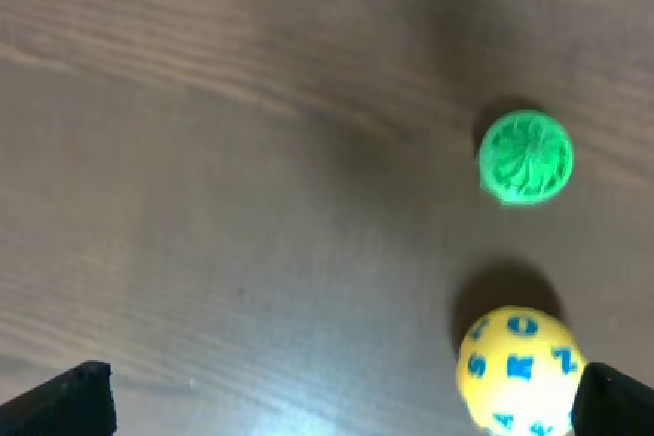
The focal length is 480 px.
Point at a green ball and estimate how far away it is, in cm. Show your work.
Pixel: (526, 151)
Edge pixels: (477, 157), (572, 157)
Apparent size = 572 - 477 = 95 px
Physical size: about 5.2 cm
Distance = focal length * physical size / apparent size = 480 * 5.2 / 95 = 26.3 cm
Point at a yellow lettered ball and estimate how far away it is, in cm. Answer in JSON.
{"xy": [519, 353], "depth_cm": 22.6}
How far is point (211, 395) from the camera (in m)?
0.29
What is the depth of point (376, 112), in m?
0.31
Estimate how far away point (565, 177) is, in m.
0.27
